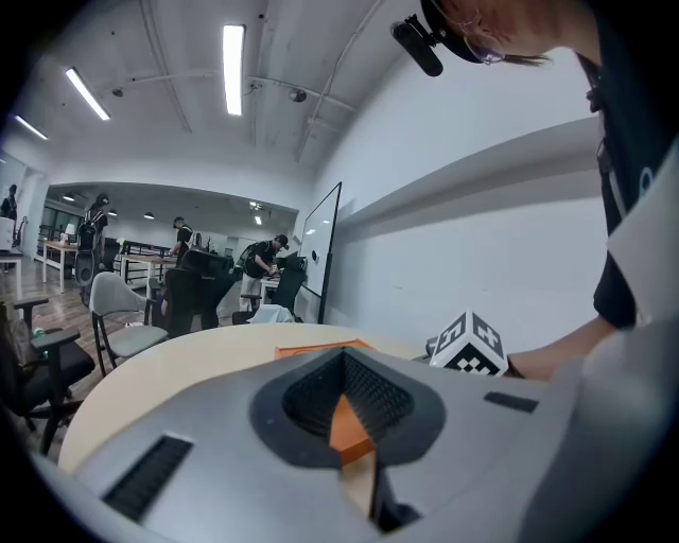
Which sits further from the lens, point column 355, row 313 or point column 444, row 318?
point column 355, row 313
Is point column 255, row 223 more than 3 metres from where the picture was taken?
yes
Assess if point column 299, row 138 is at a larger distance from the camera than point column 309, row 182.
no
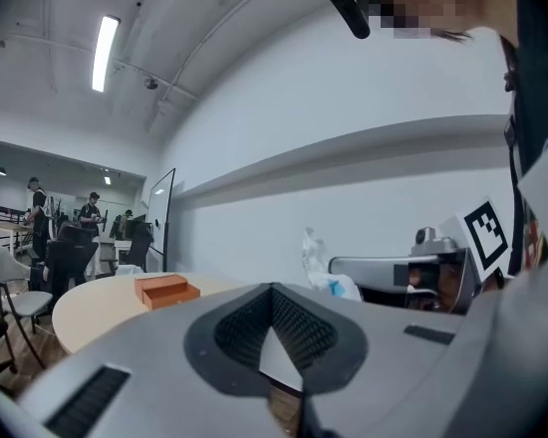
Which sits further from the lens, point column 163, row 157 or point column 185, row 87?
point column 163, row 157
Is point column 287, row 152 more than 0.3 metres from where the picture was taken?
yes
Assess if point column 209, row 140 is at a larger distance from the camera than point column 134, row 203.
no
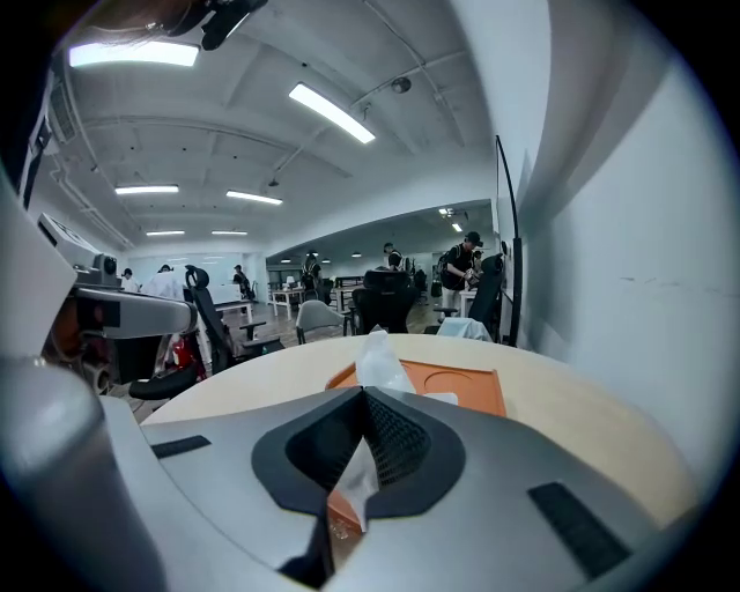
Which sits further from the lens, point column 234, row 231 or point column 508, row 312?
point column 234, row 231
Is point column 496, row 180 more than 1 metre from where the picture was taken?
yes
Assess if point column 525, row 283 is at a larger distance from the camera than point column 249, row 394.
yes
